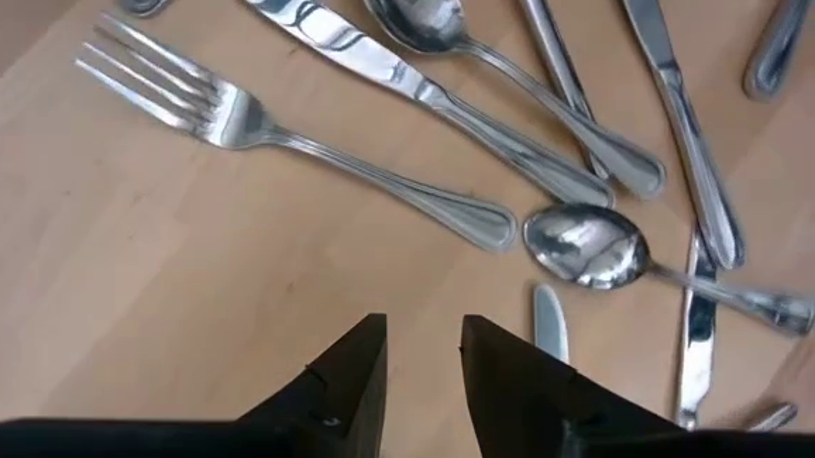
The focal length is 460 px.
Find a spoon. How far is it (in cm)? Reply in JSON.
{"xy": [584, 240], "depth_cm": 21.8}
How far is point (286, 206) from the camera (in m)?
0.198
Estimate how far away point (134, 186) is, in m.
0.187
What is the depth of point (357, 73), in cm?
20.3
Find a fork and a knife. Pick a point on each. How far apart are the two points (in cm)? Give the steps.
Fork: pixel (202, 104), depth: about 19.1 cm
Knife: pixel (719, 226), depth: about 23.7 cm
Gap across the image: about 25.8 cm
Depth gap = 23.7 - 19.1 = 4.6 cm
Straight-line distance = sqrt(gap across the image^2 + depth gap^2) = sqrt(25.8^2 + 4.6^2) = 26.2 cm
